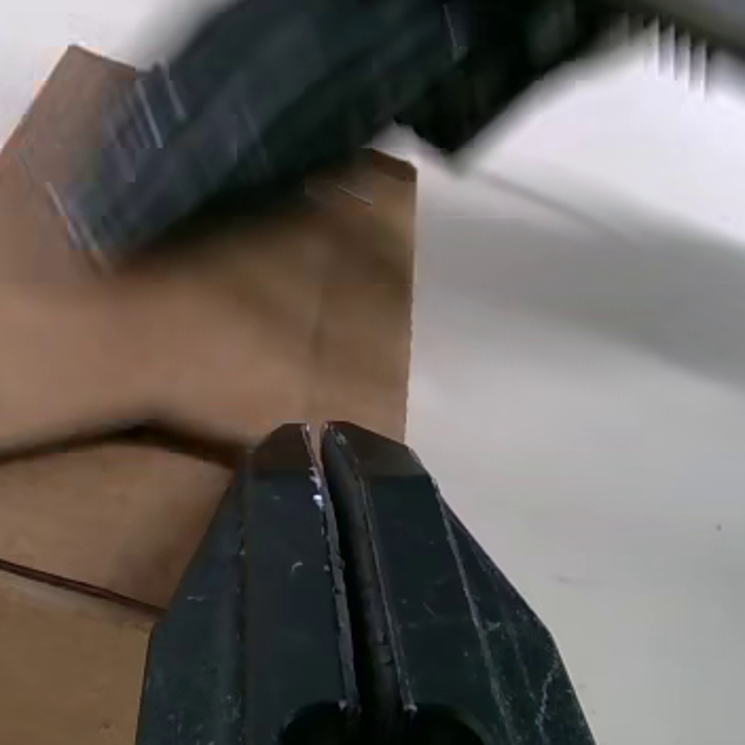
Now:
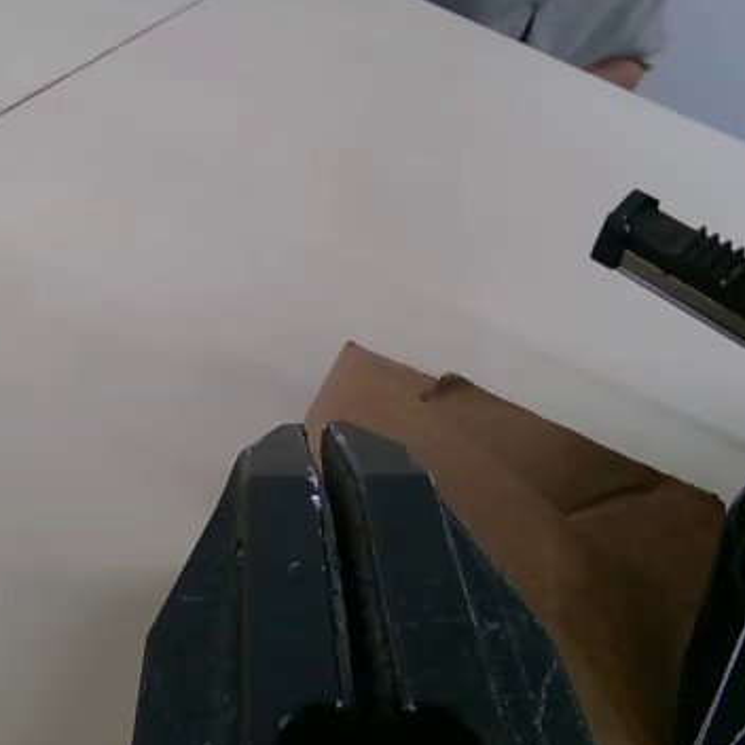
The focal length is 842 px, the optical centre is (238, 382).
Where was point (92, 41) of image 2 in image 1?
out of view
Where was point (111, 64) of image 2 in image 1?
out of view
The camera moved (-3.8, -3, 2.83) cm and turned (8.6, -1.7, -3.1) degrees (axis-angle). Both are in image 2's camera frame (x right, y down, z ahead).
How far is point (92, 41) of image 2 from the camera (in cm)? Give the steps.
Same point in image 1: out of view, so can't triangulate
Estimated depth ~ 36.1 cm
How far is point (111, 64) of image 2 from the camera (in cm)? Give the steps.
Same point in image 1: out of view, so can't triangulate
Estimated depth ~ 35.3 cm
